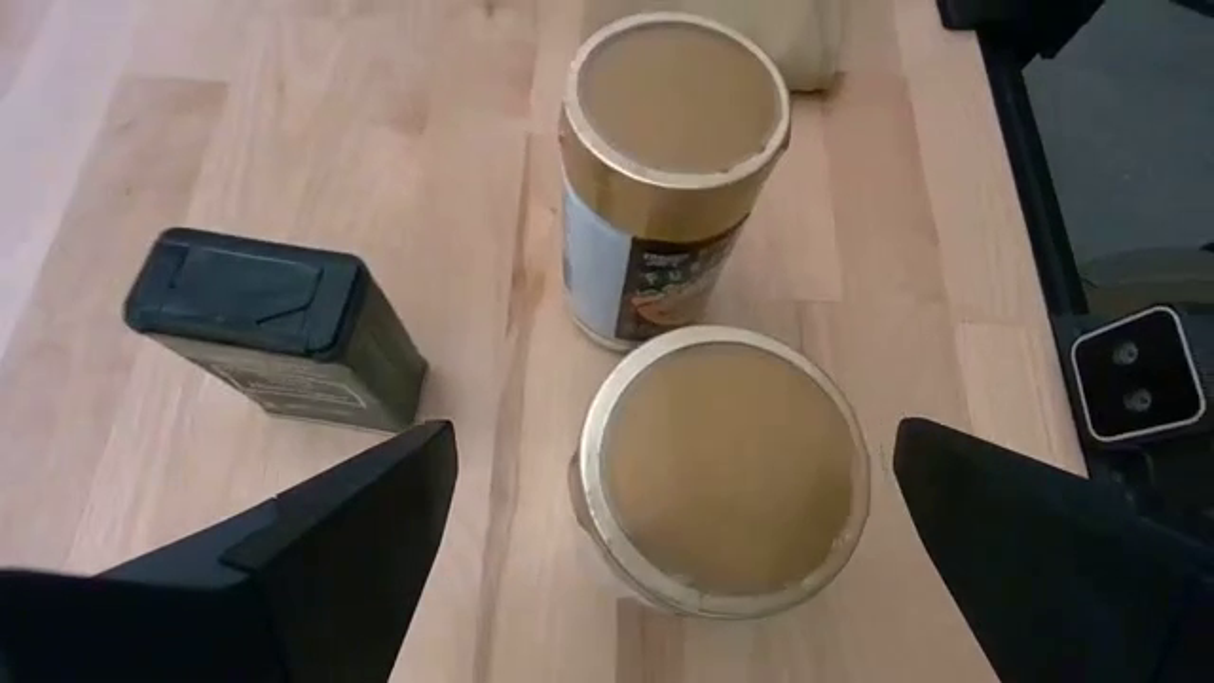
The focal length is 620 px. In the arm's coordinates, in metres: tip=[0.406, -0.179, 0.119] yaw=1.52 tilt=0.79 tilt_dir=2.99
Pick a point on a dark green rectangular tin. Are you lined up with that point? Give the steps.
Dark green rectangular tin: at (275, 327)
Where the gripper would land, going straight down: (657, 470)
Error right in the picture ~ -0.092 m
Error up in the picture ~ 0.041 m
Picture right, in the arm's axes = (cos(yaw), sin(yaw)) = (cos(1.52), sin(1.52)) = (0.051, 0.999)
Picture up, in the arm's axes = (-sin(yaw), cos(yaw)) = (-0.999, 0.051)
Move = error right * picture right + error up * picture up = -0.092 * (0.051, 0.999) + 0.041 * (-0.999, 0.051) = (-0.046, -0.090) m
New position = tip + move = (0.406, -0.179) + (-0.046, -0.090) = (0.360, -0.269) m
Length of the move = sqrt((-0.046)**2 + (-0.090)**2) = 0.101 m
Lined up (within 0.02 m)? 0.101 >= 0.02, so no
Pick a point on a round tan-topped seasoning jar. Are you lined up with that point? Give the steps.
Round tan-topped seasoning jar: at (717, 465)
Where the gripper would land, going straight down: (657, 470)
Error right in the picture ~ 0.012 m
Error up in the picture ~ 0.001 m
Picture right, in the arm's axes = (cos(yaw), sin(yaw)) = (cos(1.52), sin(1.52)) = (0.051, 0.999)
Picture up, in the arm's axes = (-sin(yaw), cos(yaw)) = (-0.999, 0.051)
Move = error right * picture right + error up * picture up = 0.012 * (0.051, 0.999) + 0.001 * (-0.999, 0.051) = (0.000, 0.012) m
New position = tip + move = (0.406, -0.179) + (0.000, 0.012) = (0.406, -0.167) m
Length of the move = sqrt(0.000**2 + 0.012**2) = 0.012 m
Lined up (within 0.02 m)? 0.012 < 0.02, so yes
